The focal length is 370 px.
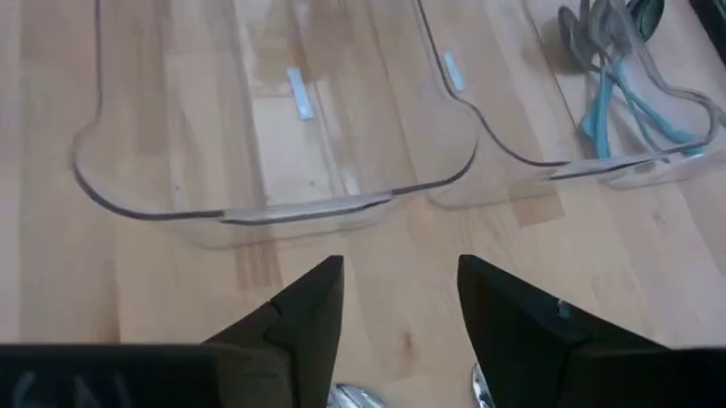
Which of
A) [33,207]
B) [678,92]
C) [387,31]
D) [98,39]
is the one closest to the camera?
[33,207]

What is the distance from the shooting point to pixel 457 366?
24.2 cm

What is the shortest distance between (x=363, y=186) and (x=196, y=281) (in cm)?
12.6

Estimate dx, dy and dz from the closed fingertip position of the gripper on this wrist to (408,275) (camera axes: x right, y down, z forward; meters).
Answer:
(0.019, 0.030, 0.145)

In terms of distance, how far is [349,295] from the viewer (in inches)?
9.47

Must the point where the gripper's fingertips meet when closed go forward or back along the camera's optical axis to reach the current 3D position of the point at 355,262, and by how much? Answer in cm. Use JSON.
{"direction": "forward", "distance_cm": 13.9}

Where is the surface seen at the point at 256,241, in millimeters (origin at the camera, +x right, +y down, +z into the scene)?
(-71, 24, 237)

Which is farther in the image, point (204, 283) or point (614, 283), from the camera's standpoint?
point (614, 283)

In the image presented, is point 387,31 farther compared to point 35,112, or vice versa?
point 387,31

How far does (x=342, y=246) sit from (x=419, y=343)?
82 mm

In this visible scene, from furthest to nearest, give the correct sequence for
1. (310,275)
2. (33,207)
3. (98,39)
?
(98,39)
(33,207)
(310,275)

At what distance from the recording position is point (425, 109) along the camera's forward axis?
0.300 metres

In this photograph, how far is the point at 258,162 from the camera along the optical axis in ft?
0.830

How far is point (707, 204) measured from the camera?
344 millimetres

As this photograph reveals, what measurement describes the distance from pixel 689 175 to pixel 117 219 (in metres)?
0.483

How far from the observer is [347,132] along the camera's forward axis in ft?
0.907

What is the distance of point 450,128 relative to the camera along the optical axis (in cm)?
30.0

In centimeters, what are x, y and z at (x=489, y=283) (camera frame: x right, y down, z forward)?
(2.8, 1.8, 8.4)

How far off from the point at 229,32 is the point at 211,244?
0.539ft

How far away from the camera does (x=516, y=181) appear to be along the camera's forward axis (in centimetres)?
29.9

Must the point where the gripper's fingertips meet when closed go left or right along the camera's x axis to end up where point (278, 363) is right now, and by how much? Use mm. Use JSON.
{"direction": "left", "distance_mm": 23}

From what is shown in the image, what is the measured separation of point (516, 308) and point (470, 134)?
0.820 ft

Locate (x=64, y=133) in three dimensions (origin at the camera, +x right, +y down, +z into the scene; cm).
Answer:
(-19.1, -4.6, 22.9)

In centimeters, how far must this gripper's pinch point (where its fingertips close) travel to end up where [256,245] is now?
15.1

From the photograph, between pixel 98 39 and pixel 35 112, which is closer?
pixel 35 112

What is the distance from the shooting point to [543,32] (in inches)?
14.30
